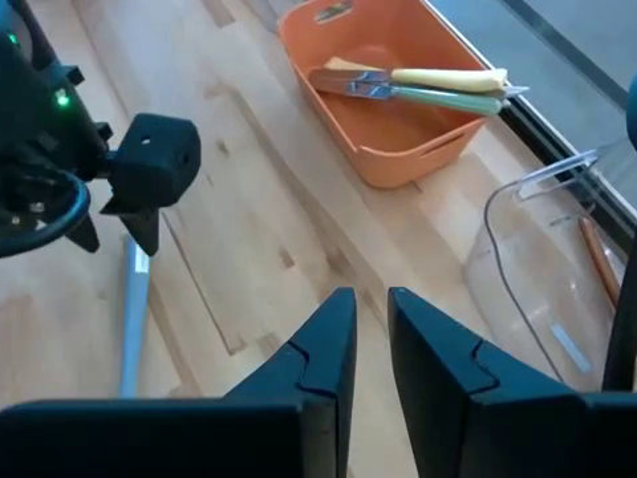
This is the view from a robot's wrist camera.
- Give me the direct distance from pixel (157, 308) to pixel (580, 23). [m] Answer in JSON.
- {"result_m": 2.082}
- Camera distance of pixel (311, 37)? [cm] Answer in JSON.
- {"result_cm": 45.7}
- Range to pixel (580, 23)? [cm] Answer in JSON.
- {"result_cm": 175.3}
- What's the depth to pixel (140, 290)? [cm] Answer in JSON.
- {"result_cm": 39.4}
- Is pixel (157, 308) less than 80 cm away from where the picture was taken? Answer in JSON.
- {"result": true}
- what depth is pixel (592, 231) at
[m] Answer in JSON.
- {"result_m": 0.394}
